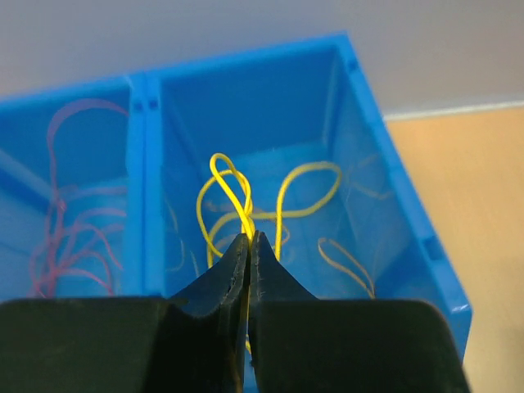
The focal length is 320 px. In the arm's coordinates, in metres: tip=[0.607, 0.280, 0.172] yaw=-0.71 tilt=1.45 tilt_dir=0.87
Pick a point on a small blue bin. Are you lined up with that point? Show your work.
Small blue bin: at (279, 108)
Going straight down, the gripper lands at: (277, 310)
Error right in the picture ≈ 0.014 m
Error up in the picture ≈ 0.151 m
Picture right, in the arm's axes = (cos(yaw), sin(yaw)) = (cos(-0.71), sin(-0.71)) = (0.758, -0.652)
Picture up, in the arm's axes = (-sin(yaw), cos(yaw)) = (0.652, 0.758)
Move = error right × picture right + error up × picture up = 0.014 × (0.758, -0.652) + 0.151 × (0.652, 0.758) = (0.109, 0.105) m
New position = tip + move = (0.607, 0.280) + (0.109, 0.105) = (0.716, 0.385) m
Distance to move = √(0.109² + 0.105²) = 0.151 m
Lined up (within 0.02 m)? 0.151 ≥ 0.02, so no
